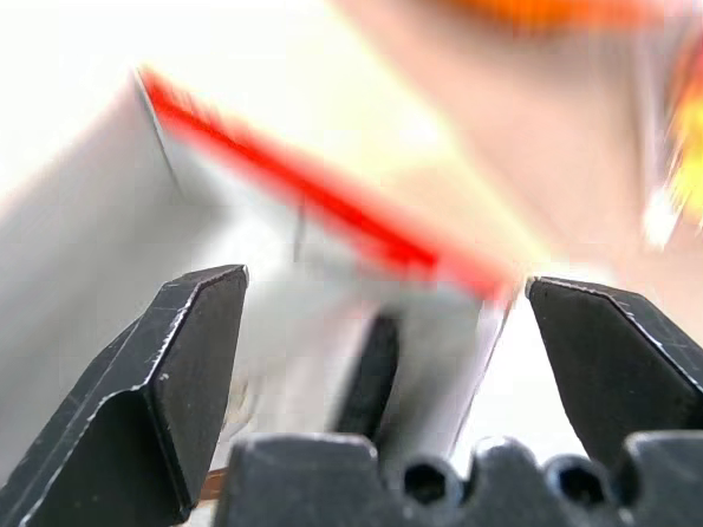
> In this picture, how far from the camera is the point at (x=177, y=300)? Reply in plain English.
Looks like 0.072 m.
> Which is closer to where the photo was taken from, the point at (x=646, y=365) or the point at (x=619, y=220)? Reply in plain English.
That would be the point at (x=646, y=365).
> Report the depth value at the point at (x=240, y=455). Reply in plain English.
I'd estimate 0.051 m.
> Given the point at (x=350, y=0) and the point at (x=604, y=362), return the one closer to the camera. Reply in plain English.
That's the point at (x=604, y=362).
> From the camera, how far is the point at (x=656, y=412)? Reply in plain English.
It's about 0.065 m away.
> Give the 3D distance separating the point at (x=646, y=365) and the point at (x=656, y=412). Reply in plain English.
Around 0.007 m, point to point.
